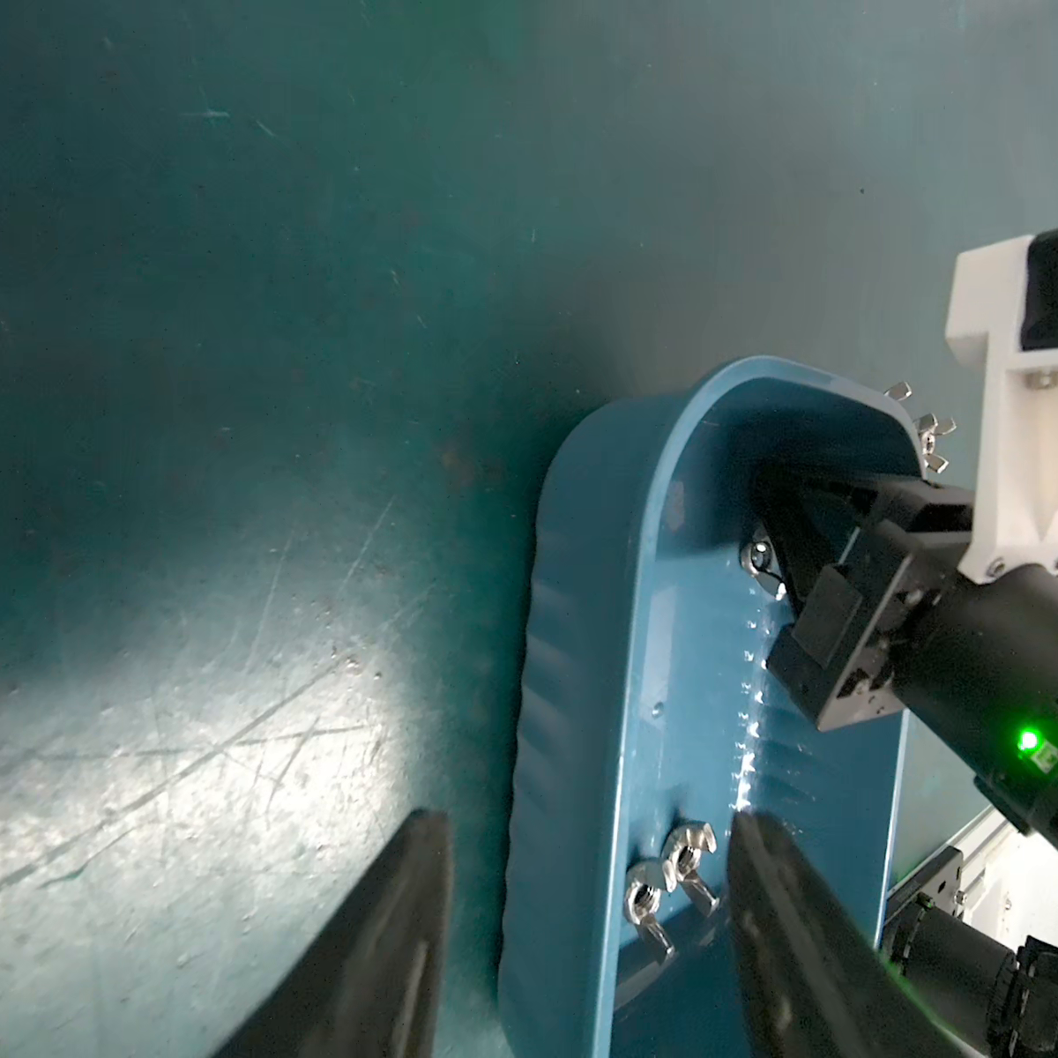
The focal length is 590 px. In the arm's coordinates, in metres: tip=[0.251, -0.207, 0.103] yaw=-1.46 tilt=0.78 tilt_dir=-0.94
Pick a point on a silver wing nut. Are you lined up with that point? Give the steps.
Silver wing nut: pixel (761, 558)
Going straight down, the gripper lands at: (381, 680)
Offset right in the picture ≈ 0.166 m
Offset up in the picture ≈ 0.014 m
Picture right, in the arm's axes = (cos(yaw), sin(yaw)) = (cos(-1.46), sin(-1.46)) = (0.111, -0.994)
Picture up, in the arm's axes = (-sin(yaw), cos(yaw)) = (0.994, 0.111)
Move = offset right × picture right + offset up × picture up = 0.166 × (0.111, -0.994) + 0.014 × (0.994, 0.111) = (0.032, -0.163) m
New position = tip + move = (0.251, -0.207) + (0.032, -0.163) = (0.283, -0.370) m
Length of the move = √(0.032² + (-0.163)²) = 0.166 m
Lined up (within 0.02 m)? 0.166 ≥ 0.02, so no
